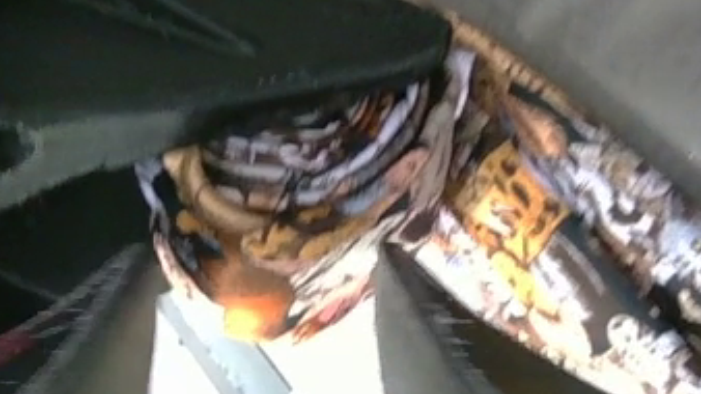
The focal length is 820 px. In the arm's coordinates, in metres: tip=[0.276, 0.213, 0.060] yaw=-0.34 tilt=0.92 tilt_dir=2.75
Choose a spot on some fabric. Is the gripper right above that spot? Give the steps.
Fabric: at (556, 235)
Going straight down, the gripper lands at: (265, 260)
Offset right in the image ≈ 0.030 m
Offset up in the image ≈ 0.005 m
Image right, in the arm's axes = (cos(yaw), sin(yaw)) = (cos(-0.34), sin(-0.34)) = (0.943, -0.333)
Image up, in the arm's axes = (-sin(yaw), cos(yaw)) = (0.333, 0.943)
Move = offset right × image right + offset up × image up = 0.030 × (0.943, -0.333) + 0.005 × (0.333, 0.943) = (0.030, -0.005) m
Goal = tip + move = (0.276, 0.213) + (0.030, -0.005) = (0.306, 0.208) m
Length of the move = √(0.030² + (-0.005)²) = 0.030 m
Lined up (within 0.02 m)? 0.030 ≥ 0.02, so no
